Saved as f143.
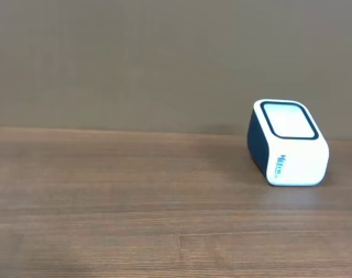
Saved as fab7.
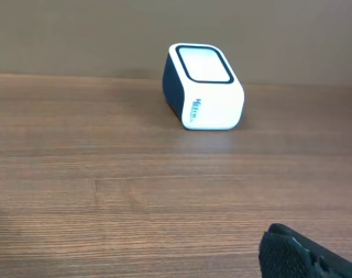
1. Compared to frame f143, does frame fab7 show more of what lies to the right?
yes
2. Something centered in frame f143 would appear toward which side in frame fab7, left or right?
left
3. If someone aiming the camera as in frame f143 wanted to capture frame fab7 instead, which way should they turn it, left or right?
right
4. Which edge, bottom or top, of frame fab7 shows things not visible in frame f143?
bottom
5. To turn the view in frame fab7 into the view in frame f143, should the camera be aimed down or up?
up
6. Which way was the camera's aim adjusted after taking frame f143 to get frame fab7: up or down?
down
